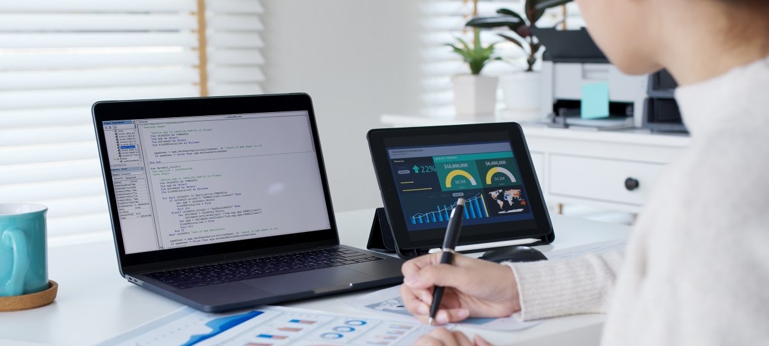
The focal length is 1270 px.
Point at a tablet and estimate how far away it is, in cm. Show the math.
Location: (454, 176)
Edge pixels: (373, 165), (543, 200)
Size in the image = √((543 - 373)² + (200 - 165)²) = 174 px
Real size ≈ 21.5 cm
Distance = focal length × real size / size in the image = 1270 × 21.5 / 174 = 156.9 cm
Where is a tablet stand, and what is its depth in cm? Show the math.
Location: (389, 243)
Edge pixels: (369, 237), (552, 241)
Size in the image = √((552 - 369)² + (241 - 237)²) = 183 px
Real size ≈ 22.6 cm
Distance = focal length × real size / size in the image = 1270 × 22.6 / 183 = 156.8 cm
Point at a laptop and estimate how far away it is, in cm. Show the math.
Location: (226, 202)
Edge pixels: (95, 126), (396, 283)
Size in the image = √((396 - 95)² + (283 - 126)²) = 339 px
Real size ≈ 40.2 cm
Distance = focal length × real size / size in the image = 1270 × 40.2 / 339 = 150.6 cm
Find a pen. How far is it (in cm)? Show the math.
Location: (447, 250)
Edge pixels: (429, 324), (461, 198)
Size in the image = √((461 - 429)² + (324 - 198)²) = 130 px
Real size ≈ 13.9 cm
Distance = focal length × real size / size in the image = 1270 × 13.9 / 130 = 135.8 cm
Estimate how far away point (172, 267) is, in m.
1.470
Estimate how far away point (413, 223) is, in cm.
153.9
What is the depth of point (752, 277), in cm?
98.4
